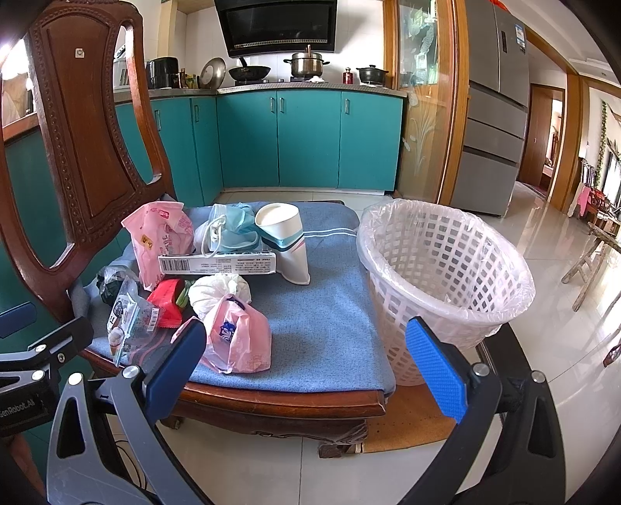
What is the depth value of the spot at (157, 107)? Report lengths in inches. Looks like 28.9 inches.
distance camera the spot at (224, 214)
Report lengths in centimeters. It's 25.0 centimeters away.
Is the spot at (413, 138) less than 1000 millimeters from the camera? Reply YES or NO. NO
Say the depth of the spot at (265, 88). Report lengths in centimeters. Depth: 125.7 centimeters.
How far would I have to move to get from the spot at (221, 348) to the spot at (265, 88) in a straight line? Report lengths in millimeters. About 1581 millimeters, straight-line.
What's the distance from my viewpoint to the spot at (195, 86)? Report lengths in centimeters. Approximately 138.9 centimeters.
